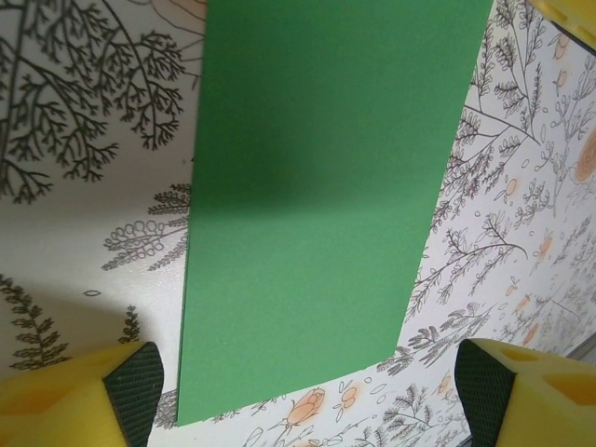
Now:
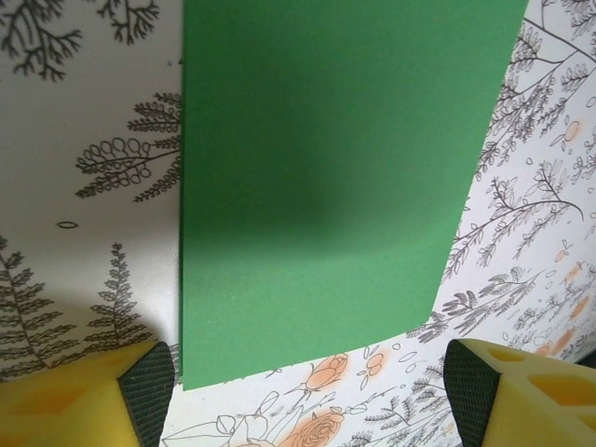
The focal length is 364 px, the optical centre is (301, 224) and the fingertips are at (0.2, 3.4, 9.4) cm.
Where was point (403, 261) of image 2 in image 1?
[369, 304]
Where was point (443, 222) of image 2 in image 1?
[404, 269]
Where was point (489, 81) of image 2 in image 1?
[440, 144]
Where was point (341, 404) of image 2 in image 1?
[318, 437]
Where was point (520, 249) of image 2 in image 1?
[474, 287]
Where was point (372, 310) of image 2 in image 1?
[346, 348]
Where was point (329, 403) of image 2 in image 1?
[307, 436]
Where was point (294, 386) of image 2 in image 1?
[277, 422]
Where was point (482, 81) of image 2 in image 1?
[435, 145]
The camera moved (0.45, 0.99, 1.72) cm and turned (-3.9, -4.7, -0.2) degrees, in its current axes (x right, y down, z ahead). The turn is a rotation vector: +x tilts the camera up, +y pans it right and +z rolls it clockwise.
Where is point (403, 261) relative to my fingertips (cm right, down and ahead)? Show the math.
Same point in image 1: (369, 304)
Lens distortion: small
With the camera's turn undone = (369, 304) rotated by (3.9, 4.7, 0.2) degrees = (399, 280)
Disparity in y = 280 - 261 = 19 px
Pixels from centre = 280 - 224 = 56 px
Depth = (focal length * move down - pixels from centre * move ahead) / disparity = (364 * 0.99 - 56 * 1.72) / 19 = (360.36 - 96.32) / 19 = 264.04 / 19 = 13.9 cm
Right of the camera = (x - centre x) * depth / focal length = (403 - 301) * 13.9 / 364 = 3.9 cm
Down from the camera = (y - centre y) * depth / focal length = (261 - 224) * 13.9 / 364 = 1.4 cm
From the fingertips = (right, down, depth) - fingertips = (3.9, 1.4, 13.9) - (0.2, 3.4, 9.4) = (3.7, -2.0, 4.5) cm
Would closing now pinch that exact spot? no
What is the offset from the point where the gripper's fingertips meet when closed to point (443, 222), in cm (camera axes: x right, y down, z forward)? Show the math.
Same point in image 1: (404, 269)
Lens distortion: small
With the camera's turn undone = (404, 269) rotated by (3.9, 4.7, 0.2) degrees = (436, 245)
Disparity in y = 245 - 222 = 23 px
Pixels from centre = 245 - 224 = 21 px
Depth = (focal length * move down - pixels from centre * move ahead) / disparity = (364 * 0.99 - 21 * 1.72) / 23 = (360.36 - 36.12) / 23 = 324.24 / 23 = 14.1 cm
Right of the camera = (x - centre x) * depth / focal length = (443 - 301) * 14.1 / 364 = 5.5 cm
Down from the camera = (y - centre y) * depth / focal length = (222 - 224) * 14.1 / 364 = -0.1 cm
From the fingertips = (right, down, depth) - fingertips = (5.5, -0.1, 14.1) - (0.2, 3.4, 9.4) = (5.3, -3.5, 4.7) cm
Would closing now pinch that exact spot? no
